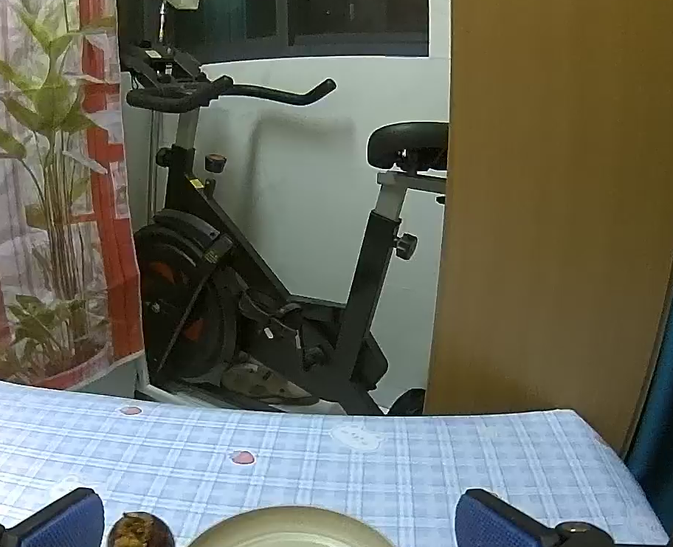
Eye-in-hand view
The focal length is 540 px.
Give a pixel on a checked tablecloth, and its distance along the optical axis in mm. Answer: (x=281, y=462), 582mm
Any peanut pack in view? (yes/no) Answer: no
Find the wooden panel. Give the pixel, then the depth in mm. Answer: (x=569, y=165), 642mm
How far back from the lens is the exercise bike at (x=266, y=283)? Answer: approx. 1332mm
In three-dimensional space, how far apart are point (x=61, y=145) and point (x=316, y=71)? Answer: approx. 696mm
